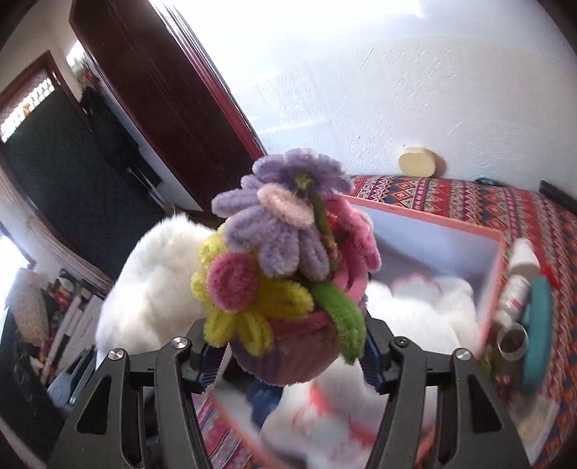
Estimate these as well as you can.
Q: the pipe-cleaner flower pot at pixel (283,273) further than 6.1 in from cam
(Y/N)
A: N.
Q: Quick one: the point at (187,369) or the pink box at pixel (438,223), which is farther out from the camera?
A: The pink box at pixel (438,223).
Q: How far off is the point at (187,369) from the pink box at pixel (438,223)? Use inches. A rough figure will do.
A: Around 10 in.
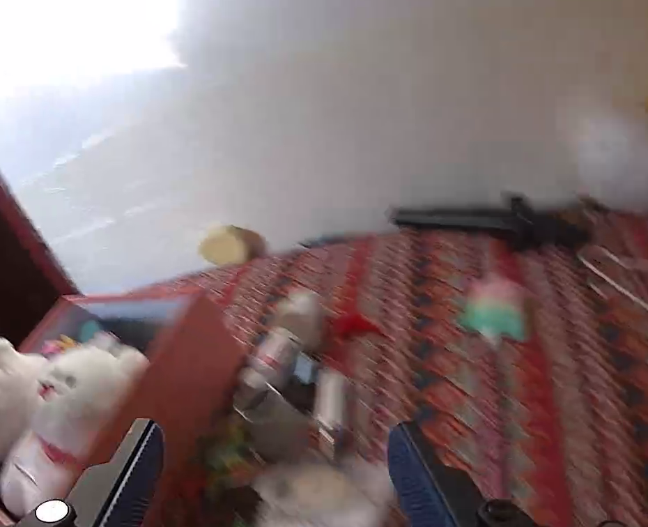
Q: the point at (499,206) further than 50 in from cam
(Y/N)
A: N.
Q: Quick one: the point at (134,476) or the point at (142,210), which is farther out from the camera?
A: The point at (142,210).
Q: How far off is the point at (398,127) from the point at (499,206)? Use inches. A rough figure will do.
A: Around 8 in.
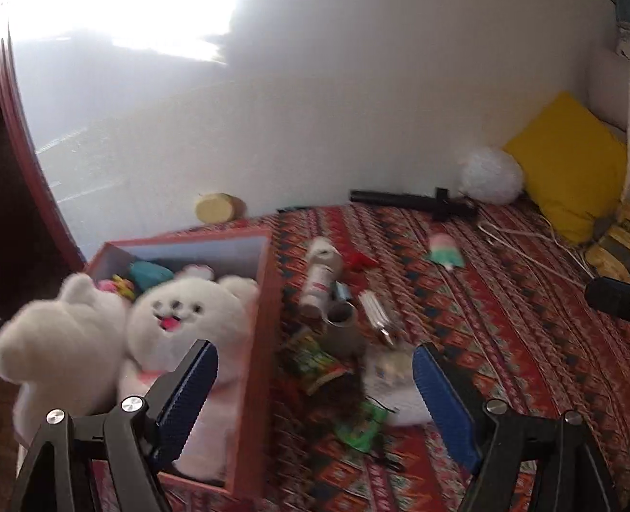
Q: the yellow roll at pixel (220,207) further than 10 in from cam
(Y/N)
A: Y.
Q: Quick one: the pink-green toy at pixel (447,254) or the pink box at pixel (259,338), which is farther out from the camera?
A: The pink-green toy.
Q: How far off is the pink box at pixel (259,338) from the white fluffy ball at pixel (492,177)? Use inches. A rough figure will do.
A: Around 26 in.
